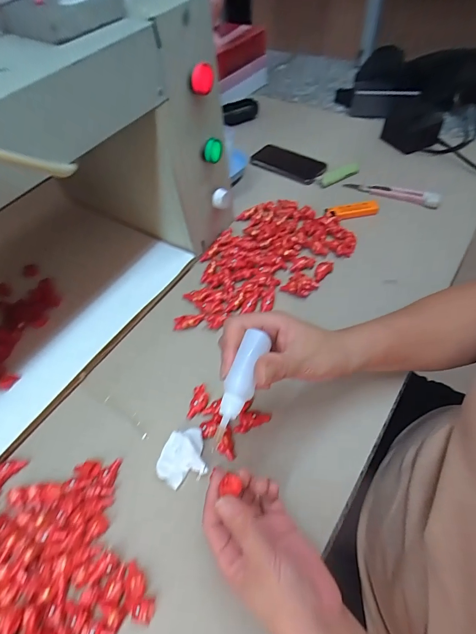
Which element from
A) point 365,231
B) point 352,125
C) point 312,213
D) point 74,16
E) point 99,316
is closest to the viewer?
point 74,16

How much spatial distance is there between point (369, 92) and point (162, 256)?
0.60m

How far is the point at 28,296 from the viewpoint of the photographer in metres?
0.47

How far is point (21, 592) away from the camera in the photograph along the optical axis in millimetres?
286

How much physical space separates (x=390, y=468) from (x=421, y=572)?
0.371 ft

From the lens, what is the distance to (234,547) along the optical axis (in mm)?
262

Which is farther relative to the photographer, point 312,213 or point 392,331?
point 312,213

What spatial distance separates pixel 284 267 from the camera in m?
0.48

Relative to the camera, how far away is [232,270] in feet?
1.57

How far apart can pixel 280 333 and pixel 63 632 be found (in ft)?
0.97

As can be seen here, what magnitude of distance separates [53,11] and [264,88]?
27.00 inches

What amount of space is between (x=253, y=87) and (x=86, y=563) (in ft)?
3.22

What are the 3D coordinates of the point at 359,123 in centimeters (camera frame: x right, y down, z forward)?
(27.2, -43.3, 75.9)

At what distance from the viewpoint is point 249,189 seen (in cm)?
62.8

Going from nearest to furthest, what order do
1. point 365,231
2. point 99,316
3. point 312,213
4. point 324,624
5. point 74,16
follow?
point 324,624, point 74,16, point 99,316, point 312,213, point 365,231

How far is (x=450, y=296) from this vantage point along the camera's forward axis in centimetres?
36.4

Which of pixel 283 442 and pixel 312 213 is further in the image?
pixel 312 213

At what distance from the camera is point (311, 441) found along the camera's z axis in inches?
14.00

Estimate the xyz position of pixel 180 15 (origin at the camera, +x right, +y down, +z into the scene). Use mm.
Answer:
(-54, -284, 320)

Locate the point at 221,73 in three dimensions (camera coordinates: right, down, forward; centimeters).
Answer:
(-4.1, -61.4, 85.5)

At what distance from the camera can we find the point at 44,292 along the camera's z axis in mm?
471

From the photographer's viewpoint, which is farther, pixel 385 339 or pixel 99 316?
pixel 99 316

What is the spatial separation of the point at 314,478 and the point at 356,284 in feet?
1.43
